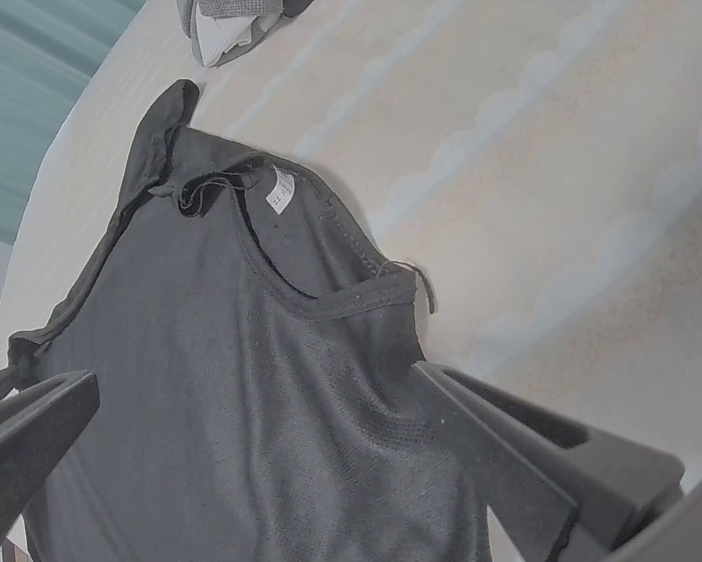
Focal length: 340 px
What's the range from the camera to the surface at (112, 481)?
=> 22.3 centimetres
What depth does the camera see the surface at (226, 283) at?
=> 20.8 centimetres
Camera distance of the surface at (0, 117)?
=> 99.5 centimetres
